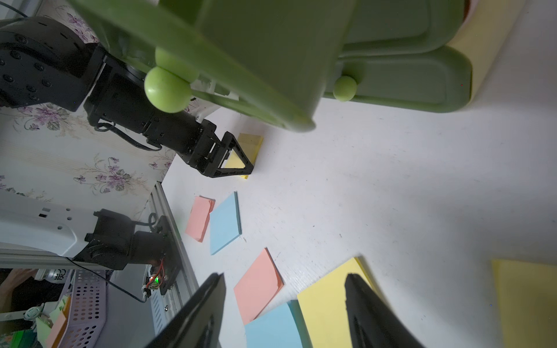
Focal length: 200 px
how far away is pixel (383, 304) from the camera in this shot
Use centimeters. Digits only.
7.4
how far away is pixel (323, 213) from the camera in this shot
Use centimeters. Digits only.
22.2
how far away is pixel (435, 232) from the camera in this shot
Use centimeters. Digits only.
15.4
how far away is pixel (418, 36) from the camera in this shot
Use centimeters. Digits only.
11.7
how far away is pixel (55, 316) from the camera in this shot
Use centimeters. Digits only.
55.5
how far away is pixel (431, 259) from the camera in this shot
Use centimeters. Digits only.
15.0
